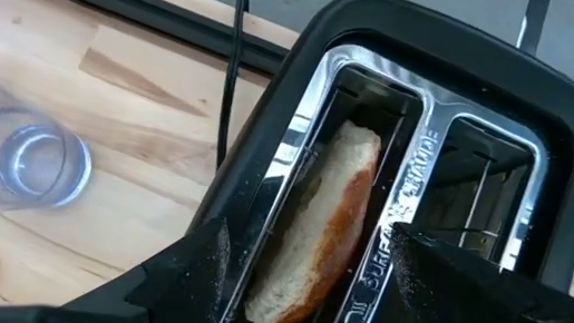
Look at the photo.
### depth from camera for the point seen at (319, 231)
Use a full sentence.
The distance between the lens and the point seen at (319, 231) is 4.9 in.

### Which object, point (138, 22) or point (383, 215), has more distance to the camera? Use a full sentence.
In this photo, of point (138, 22) and point (383, 215), the more distant one is point (138, 22).

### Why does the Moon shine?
It reflects light from the Sun.

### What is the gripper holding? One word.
Nothing

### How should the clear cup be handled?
Grip it gently and keep it upright, as it may be fragile or slippery.

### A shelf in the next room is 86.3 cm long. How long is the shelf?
86.3 cm

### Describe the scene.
A black and silver toaster sits on a light wooden surface, with a piece of bread in one slot and the other slot empty. Dark gripper fingers reach in from the bottom of the view. A clear cup is at the left, and a black cord runs beside the toaster.

